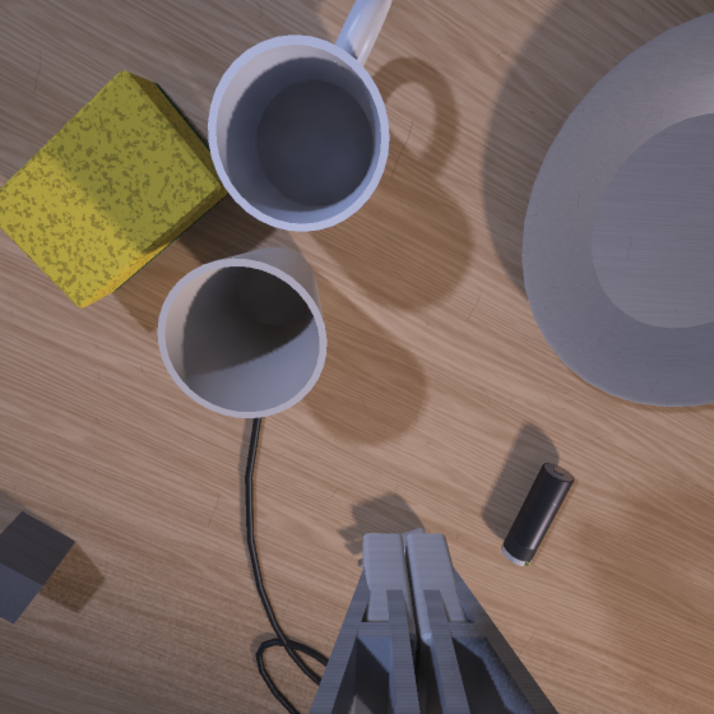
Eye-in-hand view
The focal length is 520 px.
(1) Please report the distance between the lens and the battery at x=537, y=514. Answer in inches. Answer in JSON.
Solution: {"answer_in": 13.2}
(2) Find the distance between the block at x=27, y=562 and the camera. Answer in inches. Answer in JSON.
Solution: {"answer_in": 13.1}
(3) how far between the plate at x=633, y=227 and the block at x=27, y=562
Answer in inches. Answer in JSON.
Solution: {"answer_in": 16.5}
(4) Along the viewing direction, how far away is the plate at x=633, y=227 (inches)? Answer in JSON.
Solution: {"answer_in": 11.3}
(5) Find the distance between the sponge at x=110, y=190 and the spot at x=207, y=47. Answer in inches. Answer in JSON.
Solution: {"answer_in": 3.5}
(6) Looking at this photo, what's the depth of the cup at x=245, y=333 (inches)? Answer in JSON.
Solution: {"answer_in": 11.2}
